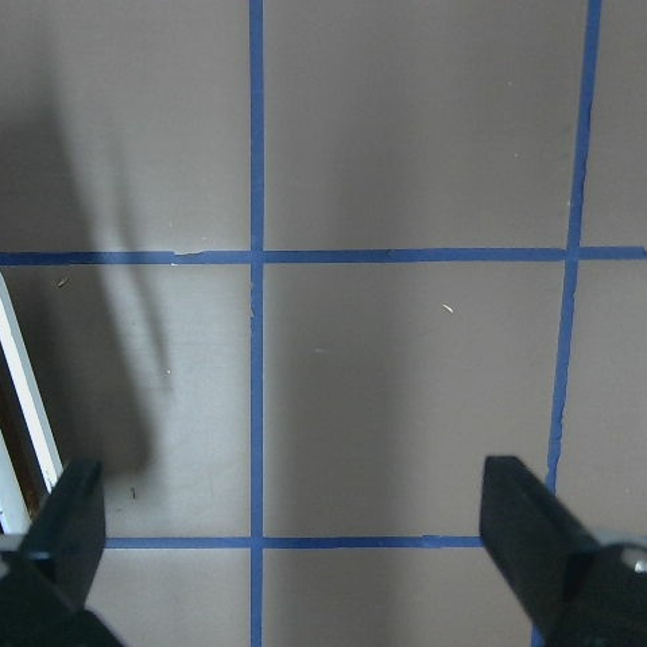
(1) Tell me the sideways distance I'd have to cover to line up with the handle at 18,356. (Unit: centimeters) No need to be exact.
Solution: Left by 14 cm.
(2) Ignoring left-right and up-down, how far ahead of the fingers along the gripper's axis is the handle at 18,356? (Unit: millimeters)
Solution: 175 mm.
